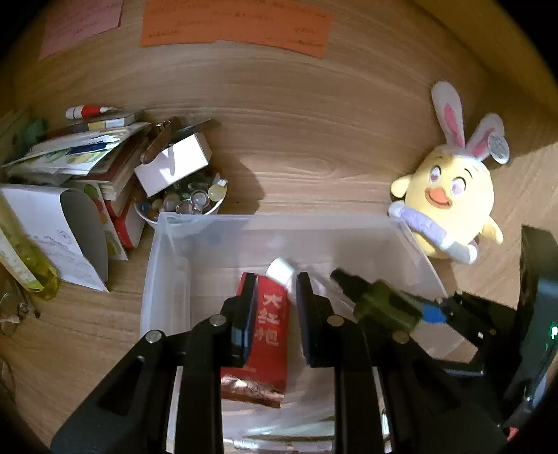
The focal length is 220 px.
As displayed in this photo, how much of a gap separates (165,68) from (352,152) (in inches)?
10.71

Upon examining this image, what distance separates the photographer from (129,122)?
0.520ft

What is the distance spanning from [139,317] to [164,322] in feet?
0.23

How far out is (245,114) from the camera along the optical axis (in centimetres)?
22.7

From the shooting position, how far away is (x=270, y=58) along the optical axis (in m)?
0.18

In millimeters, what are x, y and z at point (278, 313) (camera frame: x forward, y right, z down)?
(190, 0, 82)

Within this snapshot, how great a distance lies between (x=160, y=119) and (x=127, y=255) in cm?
16.4

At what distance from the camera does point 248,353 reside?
0.07 m

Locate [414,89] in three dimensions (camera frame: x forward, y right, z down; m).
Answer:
(0.217, 0.196, -0.198)

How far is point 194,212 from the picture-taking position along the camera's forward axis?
0.662ft

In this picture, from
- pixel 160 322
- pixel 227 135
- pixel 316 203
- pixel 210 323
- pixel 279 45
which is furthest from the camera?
pixel 316 203

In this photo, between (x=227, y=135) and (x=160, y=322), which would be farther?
(x=227, y=135)

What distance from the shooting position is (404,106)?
239 mm

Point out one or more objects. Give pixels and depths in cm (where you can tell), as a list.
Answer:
- yellow-green bottle (24,258)
- white cap (279,271): 22.0 cm
- dark green bottle (380,300): 15.4 cm
- white box (174,164): 18.0 cm
- red packet (269,335): 16.8 cm
- yellow bunny-eared plush (450,206): 22.5 cm

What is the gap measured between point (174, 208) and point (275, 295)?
13.1 centimetres

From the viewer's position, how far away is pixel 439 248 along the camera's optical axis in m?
0.23

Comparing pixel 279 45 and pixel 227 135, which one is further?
pixel 227 135

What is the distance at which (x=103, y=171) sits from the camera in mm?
129
